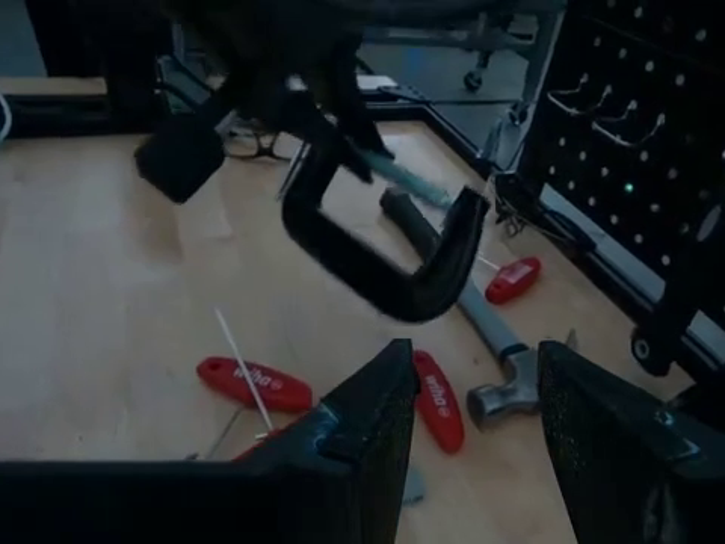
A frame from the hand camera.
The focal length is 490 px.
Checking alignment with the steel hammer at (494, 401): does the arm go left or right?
right
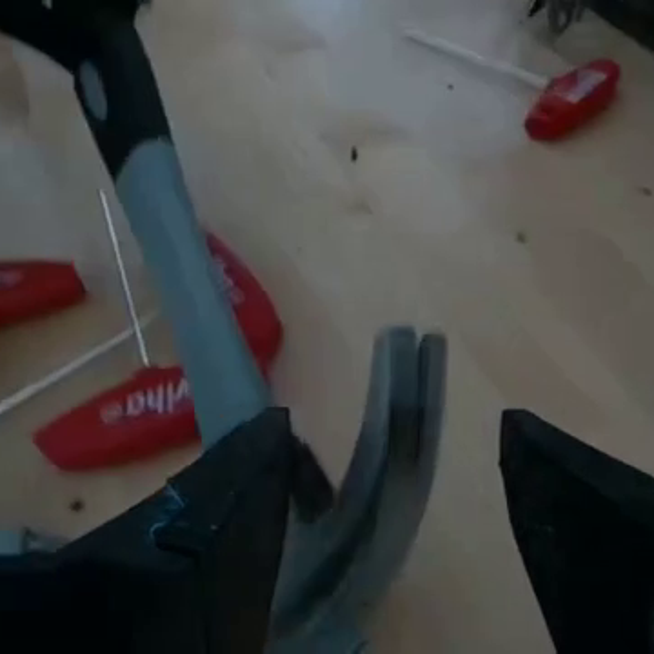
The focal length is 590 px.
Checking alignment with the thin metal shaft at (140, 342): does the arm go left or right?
left
